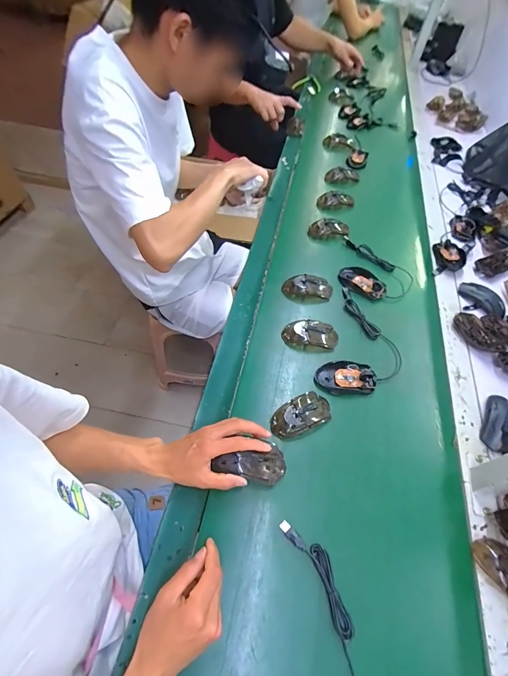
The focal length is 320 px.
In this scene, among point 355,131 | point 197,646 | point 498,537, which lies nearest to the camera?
point 197,646

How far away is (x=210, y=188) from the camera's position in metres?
0.68

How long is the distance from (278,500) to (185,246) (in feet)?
1.62

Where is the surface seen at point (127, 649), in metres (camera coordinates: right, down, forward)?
(-0.151, 0.376, 0.362)

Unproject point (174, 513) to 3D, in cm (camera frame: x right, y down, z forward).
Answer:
(-11.6, 25.8, 45.4)

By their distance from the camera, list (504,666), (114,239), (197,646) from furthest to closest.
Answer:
(114,239), (504,666), (197,646)

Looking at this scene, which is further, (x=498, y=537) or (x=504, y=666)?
(x=498, y=537)

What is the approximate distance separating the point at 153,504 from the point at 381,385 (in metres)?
0.49

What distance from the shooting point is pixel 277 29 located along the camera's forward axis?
60.49 inches

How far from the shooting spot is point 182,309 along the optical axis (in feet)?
3.26

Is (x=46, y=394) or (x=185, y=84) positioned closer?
(x=46, y=394)

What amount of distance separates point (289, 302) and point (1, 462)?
22.31 inches

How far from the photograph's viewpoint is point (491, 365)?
647mm

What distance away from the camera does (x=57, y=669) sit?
0.29m

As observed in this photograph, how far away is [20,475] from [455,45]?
2.50 m

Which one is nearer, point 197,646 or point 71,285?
point 197,646

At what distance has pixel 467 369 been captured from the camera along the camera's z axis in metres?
0.64

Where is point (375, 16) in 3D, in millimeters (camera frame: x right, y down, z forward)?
(714, -1851, 2005)

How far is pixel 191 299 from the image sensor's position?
0.99 meters

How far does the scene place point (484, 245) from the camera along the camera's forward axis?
879 millimetres

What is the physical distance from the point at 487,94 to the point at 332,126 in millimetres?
848

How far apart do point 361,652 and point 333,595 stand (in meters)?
0.09

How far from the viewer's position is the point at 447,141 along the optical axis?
1.25m
